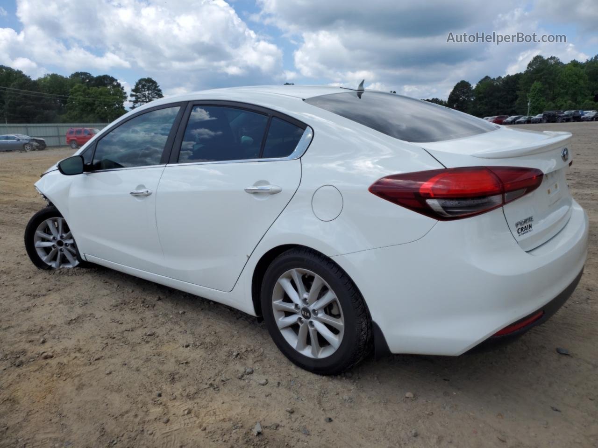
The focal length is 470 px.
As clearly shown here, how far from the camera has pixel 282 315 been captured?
2838 millimetres

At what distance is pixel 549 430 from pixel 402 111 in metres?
1.91

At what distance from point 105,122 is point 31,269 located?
6441 cm

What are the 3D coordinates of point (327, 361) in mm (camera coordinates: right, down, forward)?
(162, 779, 2650)

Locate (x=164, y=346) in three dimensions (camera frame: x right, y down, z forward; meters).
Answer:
(-0.91, 0.83, 3.17)

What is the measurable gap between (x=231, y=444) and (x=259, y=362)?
0.74 metres

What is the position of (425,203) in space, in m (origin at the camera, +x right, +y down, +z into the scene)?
(0.59, -0.10, 2.17)

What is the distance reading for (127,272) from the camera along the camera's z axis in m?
3.89

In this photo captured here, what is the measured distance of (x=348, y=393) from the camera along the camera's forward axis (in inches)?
102

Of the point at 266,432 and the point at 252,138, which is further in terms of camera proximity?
the point at 252,138

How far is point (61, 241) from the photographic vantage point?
4590mm

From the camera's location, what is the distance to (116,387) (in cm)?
271

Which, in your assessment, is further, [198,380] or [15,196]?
[15,196]

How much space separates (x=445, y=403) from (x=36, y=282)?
377 centimetres

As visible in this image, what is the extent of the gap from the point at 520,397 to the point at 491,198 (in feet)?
3.74

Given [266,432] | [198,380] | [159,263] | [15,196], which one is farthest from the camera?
[15,196]

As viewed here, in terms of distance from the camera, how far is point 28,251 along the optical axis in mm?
4648

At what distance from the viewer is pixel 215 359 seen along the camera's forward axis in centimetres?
300

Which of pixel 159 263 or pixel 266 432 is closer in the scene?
pixel 266 432

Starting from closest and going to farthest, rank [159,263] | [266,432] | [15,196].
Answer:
[266,432]
[159,263]
[15,196]

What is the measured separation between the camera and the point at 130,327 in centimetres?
345

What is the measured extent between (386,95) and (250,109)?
1.06 m

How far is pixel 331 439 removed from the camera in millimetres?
2254
